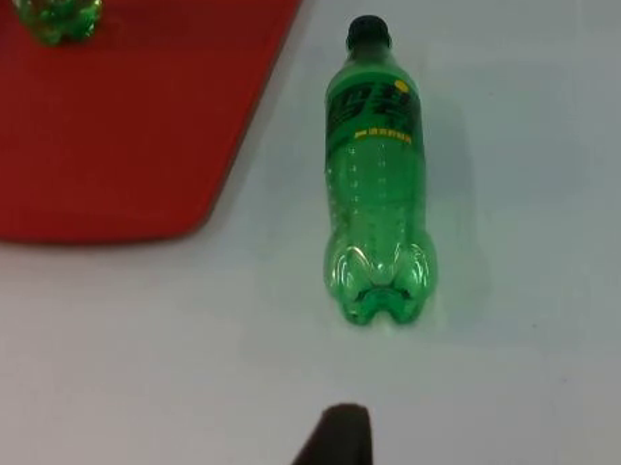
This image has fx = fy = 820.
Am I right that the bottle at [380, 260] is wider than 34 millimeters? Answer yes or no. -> Yes
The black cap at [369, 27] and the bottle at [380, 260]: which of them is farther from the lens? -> black cap
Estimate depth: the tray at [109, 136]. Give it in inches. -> 22.3
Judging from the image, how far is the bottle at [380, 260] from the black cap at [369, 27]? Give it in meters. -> 0.208
